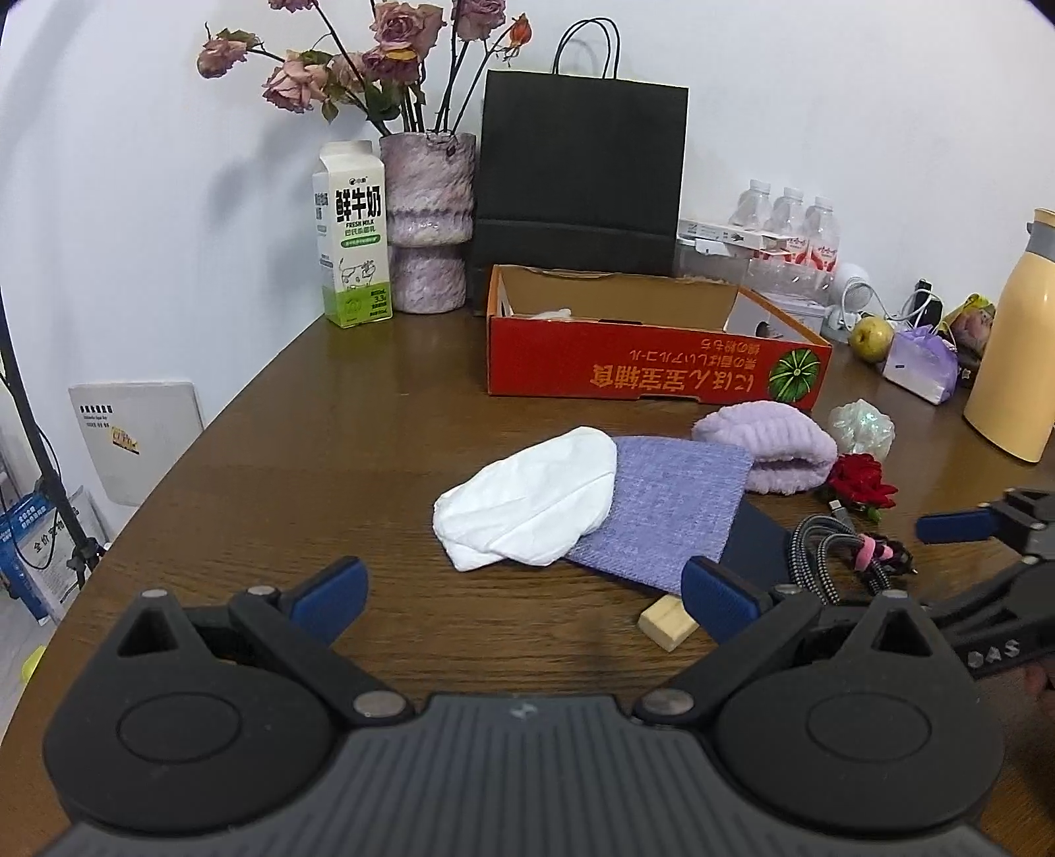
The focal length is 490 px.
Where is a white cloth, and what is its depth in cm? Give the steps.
Location: (528, 505)
Edges: (442, 547), (616, 473)
Size in pixels = √((616 − 442)² + (547 − 473)²) = 189 px
True size ≈ 10.3 cm
Depth = focal length × true size / size in pixels = 490 × 10.3 / 189 = 26.7 cm
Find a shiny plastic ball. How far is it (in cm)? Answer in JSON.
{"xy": [861, 429], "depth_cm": 32.4}
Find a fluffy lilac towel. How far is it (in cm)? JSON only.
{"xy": [769, 449], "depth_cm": 29.4}
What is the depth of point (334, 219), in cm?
50.4
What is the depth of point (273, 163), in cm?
60.5
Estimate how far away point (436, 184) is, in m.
0.53
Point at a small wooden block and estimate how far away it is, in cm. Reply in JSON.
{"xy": [668, 623], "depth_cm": 20.9}
